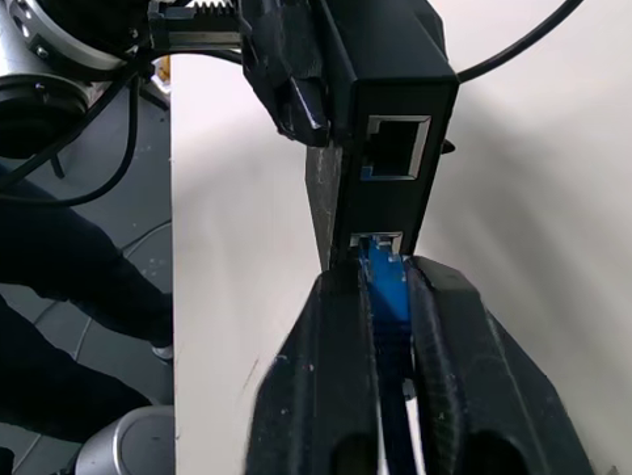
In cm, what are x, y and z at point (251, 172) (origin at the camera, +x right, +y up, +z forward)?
(-4.2, 4.3, 34.2)

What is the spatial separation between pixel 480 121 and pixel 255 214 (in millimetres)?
141

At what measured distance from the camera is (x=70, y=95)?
0.853ft

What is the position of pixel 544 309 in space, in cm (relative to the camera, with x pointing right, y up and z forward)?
(9.4, -2.9, 20.9)

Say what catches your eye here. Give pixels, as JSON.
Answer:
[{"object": "blue Ethernet cable", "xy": [386, 288]}]

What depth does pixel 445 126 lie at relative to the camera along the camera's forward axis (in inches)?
3.68

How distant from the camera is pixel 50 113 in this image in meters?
0.258

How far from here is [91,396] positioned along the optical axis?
84.7 cm

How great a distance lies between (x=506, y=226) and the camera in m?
0.239

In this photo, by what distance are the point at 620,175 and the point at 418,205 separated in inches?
6.96

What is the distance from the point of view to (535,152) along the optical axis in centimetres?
25.8

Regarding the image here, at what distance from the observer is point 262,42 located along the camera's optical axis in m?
0.105

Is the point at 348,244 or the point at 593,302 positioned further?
the point at 593,302

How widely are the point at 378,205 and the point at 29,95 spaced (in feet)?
0.707

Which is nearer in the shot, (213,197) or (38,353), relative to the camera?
(213,197)

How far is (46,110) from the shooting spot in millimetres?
256

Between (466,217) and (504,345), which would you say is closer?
(504,345)
